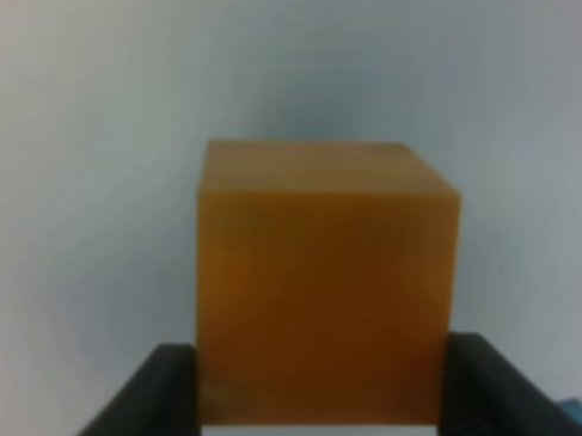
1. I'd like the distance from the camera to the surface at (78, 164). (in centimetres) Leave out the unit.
21.1
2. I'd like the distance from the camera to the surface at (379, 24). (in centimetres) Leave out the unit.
22.2
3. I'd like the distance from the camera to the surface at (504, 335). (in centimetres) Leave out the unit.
26.9
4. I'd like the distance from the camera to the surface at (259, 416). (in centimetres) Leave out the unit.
11.2
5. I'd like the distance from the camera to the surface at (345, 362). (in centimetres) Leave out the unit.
11.1
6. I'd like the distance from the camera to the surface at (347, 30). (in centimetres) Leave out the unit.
22.0
